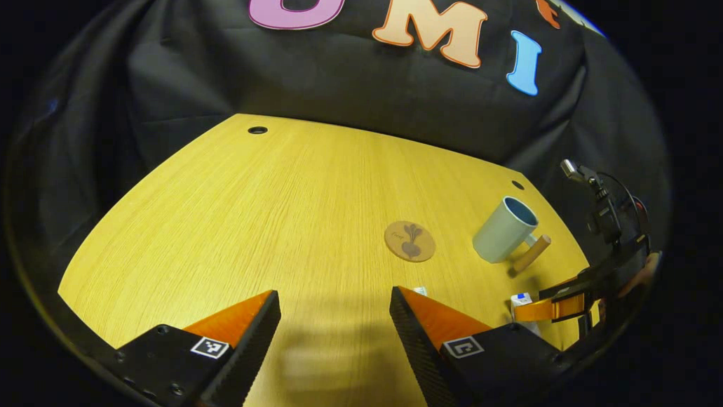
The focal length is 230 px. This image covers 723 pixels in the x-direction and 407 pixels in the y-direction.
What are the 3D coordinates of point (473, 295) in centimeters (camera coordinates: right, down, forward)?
(15.4, 13.9, 25.3)

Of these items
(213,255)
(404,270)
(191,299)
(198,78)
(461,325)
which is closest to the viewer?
(461,325)

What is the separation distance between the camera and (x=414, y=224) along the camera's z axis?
34.7 cm

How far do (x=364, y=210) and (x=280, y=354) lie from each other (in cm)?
26.0

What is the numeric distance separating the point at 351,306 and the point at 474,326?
15.1cm

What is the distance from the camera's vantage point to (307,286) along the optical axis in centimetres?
22.1

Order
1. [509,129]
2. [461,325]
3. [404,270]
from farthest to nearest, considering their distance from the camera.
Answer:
[509,129] → [404,270] → [461,325]

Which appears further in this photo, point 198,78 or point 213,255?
point 198,78

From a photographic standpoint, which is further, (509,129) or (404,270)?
(509,129)

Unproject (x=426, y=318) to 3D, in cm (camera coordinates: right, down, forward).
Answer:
(3.8, 7.1, 10.5)

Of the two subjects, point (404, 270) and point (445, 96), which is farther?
point (445, 96)

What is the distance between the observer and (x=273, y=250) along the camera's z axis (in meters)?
0.252

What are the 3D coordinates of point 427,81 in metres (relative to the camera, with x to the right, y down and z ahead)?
(0.204, -0.400, 0.550)

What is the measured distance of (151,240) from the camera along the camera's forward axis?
19.4 cm

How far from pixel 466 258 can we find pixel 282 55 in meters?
0.687

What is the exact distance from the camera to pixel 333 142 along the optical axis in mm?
551

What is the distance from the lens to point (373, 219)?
33.8cm

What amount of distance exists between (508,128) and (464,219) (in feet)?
1.796

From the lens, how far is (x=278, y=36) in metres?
0.415

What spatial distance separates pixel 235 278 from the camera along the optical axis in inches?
8.08

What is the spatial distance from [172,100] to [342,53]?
0.534 m

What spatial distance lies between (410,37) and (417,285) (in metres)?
0.657

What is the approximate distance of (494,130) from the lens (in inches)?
26.18
